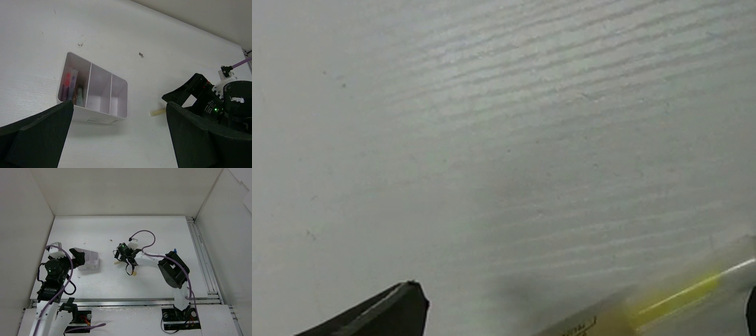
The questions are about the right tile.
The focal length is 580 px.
Please find the distance between the yellow pen near [596, 331] and the gripper's fingertips. Give it in cm. Reply in plain English.
=> I'd put it at 2.0 centimetres.
